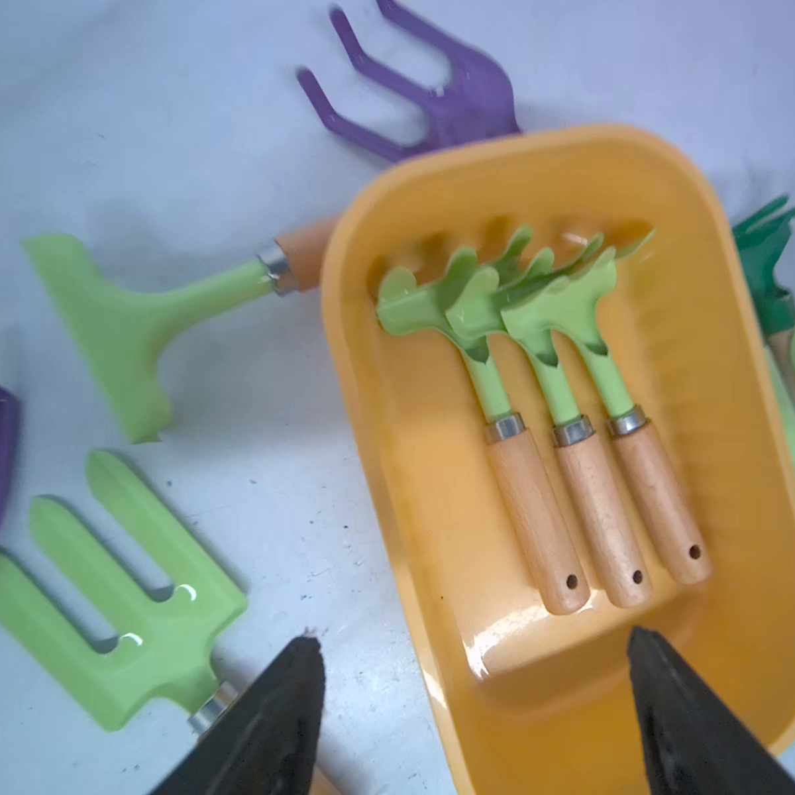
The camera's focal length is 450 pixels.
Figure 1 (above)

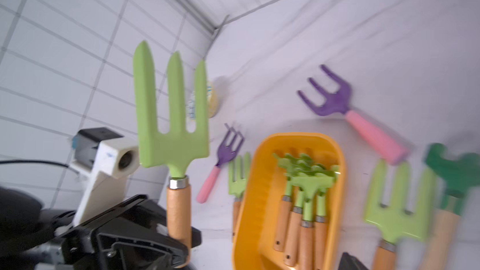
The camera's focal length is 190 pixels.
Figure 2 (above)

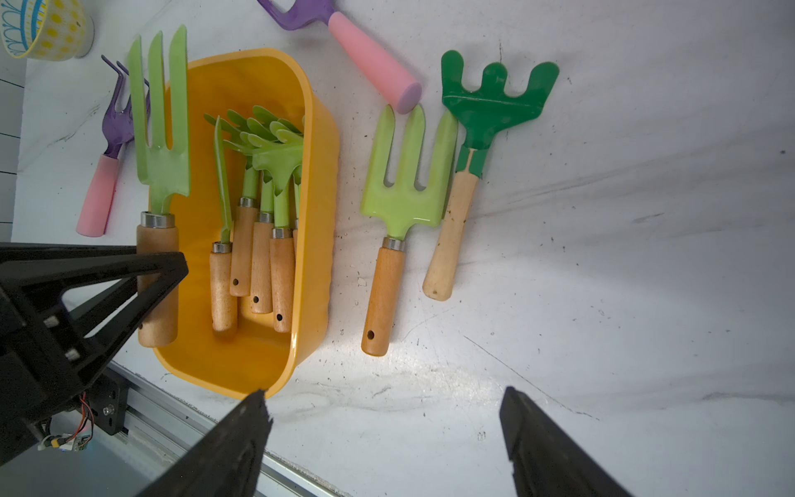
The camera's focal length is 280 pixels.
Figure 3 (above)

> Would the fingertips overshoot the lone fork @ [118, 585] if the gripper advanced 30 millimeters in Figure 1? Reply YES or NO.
NO
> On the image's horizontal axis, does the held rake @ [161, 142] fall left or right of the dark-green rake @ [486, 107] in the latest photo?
left
